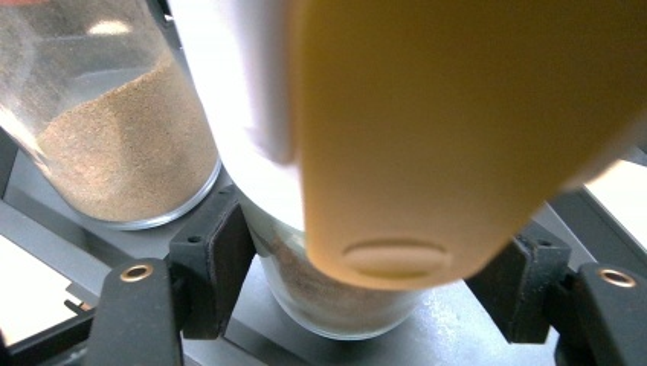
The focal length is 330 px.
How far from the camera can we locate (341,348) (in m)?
0.163

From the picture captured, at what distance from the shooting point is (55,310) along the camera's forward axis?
23.2 centimetres

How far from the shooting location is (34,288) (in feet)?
0.787

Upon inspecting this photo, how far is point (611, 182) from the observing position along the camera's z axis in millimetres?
299

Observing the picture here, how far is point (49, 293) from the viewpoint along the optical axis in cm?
23.8

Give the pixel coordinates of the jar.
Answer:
(336, 298)

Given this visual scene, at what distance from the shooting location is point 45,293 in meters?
0.238
